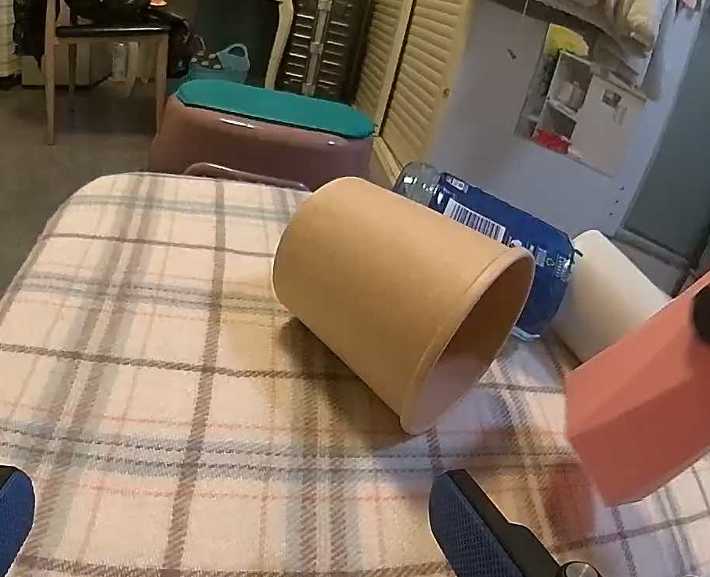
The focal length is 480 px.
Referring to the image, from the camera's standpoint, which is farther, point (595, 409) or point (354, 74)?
point (354, 74)

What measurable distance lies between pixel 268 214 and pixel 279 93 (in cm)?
52.5

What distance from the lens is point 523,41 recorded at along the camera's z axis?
41.01 inches

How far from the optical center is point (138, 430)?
15.8cm

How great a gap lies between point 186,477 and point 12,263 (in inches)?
41.43

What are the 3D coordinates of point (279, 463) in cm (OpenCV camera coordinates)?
(-2.6, 6.4, 16.8)

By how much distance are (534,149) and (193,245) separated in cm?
118.7

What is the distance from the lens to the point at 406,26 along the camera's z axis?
66.87 inches

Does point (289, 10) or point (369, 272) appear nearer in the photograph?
point (369, 272)

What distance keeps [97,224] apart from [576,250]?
28.8cm

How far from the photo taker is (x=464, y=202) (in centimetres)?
25.6

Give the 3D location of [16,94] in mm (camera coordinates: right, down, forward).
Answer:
(-1603, -1042, 1831)

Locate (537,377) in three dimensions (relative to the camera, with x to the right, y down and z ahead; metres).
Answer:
(0.108, 0.048, 0.262)

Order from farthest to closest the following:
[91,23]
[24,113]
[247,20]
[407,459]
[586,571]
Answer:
[247,20] → [24,113] → [91,23] → [407,459] → [586,571]

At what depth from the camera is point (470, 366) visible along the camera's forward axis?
0.753ft

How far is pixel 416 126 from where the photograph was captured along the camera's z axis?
1563 mm

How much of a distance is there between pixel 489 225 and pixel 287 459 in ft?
0.53

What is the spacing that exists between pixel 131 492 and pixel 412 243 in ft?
0.43

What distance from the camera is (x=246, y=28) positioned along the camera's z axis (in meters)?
2.11

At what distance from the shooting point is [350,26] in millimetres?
1995

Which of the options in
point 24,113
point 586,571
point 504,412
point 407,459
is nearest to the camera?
point 586,571

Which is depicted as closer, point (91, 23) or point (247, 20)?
point (91, 23)

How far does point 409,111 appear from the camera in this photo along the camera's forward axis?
1641mm
